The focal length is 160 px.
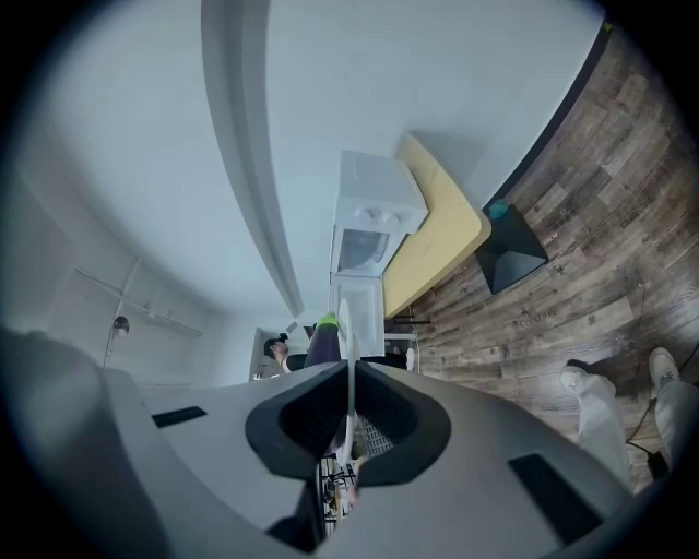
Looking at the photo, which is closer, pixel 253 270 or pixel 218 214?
pixel 218 214

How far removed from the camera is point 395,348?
2034mm

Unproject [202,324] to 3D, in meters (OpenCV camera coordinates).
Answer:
(-2.587, 0.799, 2.225)

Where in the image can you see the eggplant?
(321, 343)

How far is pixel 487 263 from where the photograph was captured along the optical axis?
2.821ft

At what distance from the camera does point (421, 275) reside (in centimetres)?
46.9

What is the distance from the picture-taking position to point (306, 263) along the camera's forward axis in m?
1.456

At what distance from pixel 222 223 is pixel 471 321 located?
1762 mm

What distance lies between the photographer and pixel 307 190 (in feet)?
2.756

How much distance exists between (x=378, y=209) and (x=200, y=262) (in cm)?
156.3

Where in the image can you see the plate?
(350, 339)

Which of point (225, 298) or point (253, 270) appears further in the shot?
point (225, 298)

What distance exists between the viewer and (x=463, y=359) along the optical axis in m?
1.022

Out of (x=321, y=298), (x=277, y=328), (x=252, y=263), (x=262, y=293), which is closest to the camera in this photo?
(x=252, y=263)

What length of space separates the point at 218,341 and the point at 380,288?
2.957m

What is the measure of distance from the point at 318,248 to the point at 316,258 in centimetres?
14.0

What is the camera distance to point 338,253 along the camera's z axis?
62.8 centimetres

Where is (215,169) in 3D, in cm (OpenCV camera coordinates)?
(-60.4, -48.4, 52.6)

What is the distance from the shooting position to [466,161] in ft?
2.087
